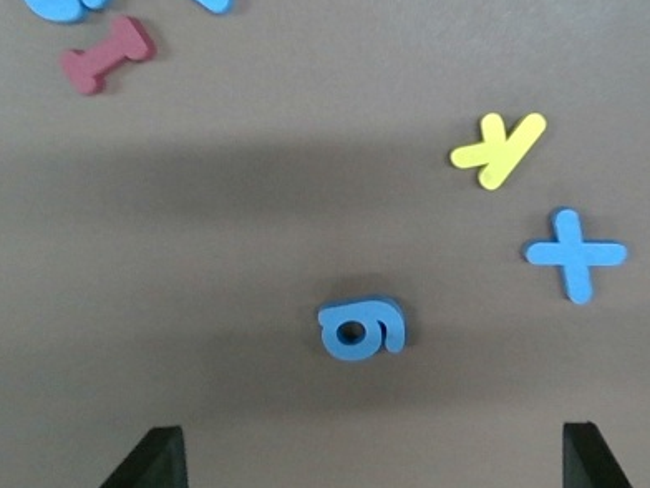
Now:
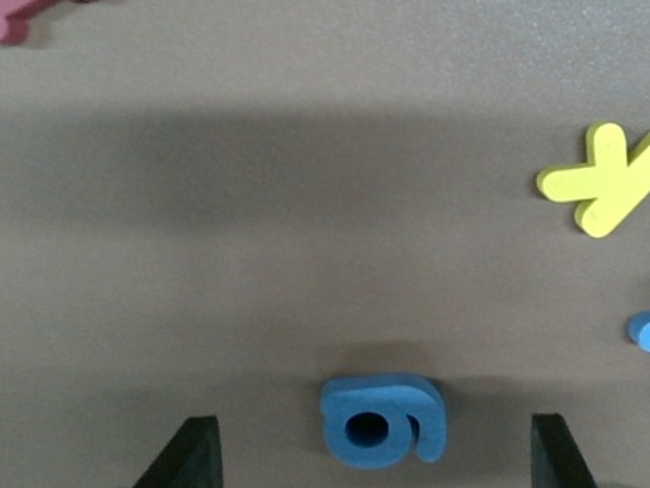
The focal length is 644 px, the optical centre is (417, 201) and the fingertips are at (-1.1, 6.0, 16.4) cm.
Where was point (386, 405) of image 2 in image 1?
[363, 315]
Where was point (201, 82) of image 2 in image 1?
[222, 108]
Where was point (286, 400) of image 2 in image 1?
[294, 320]
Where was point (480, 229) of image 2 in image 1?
[415, 192]
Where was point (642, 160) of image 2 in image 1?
[515, 136]
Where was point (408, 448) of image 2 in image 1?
[380, 344]
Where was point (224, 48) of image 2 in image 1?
[236, 84]
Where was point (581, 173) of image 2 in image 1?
[476, 148]
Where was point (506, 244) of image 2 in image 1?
[433, 201]
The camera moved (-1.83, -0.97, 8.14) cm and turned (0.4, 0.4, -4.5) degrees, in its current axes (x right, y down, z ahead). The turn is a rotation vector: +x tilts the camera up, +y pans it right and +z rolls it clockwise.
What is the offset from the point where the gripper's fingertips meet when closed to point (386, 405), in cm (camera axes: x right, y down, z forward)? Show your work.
In image 1: (363, 315)
Lens distortion: small
Without the rotation = (363, 315) rotated by (-0.4, -0.4, 4.5) degrees = (349, 315)
Parallax in y = 315 - 405 = -90 px
Pixels from centre = 315 - 201 = 114 px
Depth = (focal length × move down - pixels from centre × move ahead) / parallax = (644 × (-0.97) - 114 × 8.14) / (-90) = (-624.68 - 927.96) / (-90) = -1552.64 / (-90) = 17.3 cm
Right of the camera = (x - centre x) × depth / focal length = (386 - 417) × 17.3 / 644 = -0.8 cm
Down from the camera = (y - centre y) × depth / focal length = (405 - 201) × 17.3 / 644 = 5.5 cm
From the fingertips = (right, down, depth) - fingertips = (-0.8, 5.5, 17.3) - (-1.1, 6.0, 16.4) = (0.3, -0.5, 0.9) cm
Between the fingers? maybe
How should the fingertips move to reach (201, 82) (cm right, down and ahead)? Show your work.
In image 1: (222, 108)
Lens distortion: small
Without the rotation = (222, 108) rotated by (-0.4, -0.4, 4.5) degrees = (225, 97)
Parallax in x = 225 - 201 = 24 px
Pixels from centre = 225 - 417 = -192 px
Depth = (focal length × move right - pixels from centre × move ahead) / parallax = (644 × (-1.83) - (-192) × 8.14) / 24 = (-1178.52 - (-1562.88)) / 24 = 384.36 / 24 = 16.0 cm
Right of the camera = (x - centre x) × depth / focal length = (201 - 417) × 16.0 / 644 = -5.4 cm
Down from the camera = (y - centre y) × depth / focal length = (82 - 201) × 16.0 / 644 = -3.0 cm
From the fingertips = (right, down, depth) - fingertips = (-5.4, -3.0, 16.0) - (-1.1, 6.0, 16.4) = (-4.3, -9.0, -0.4) cm
Between the fingers? no
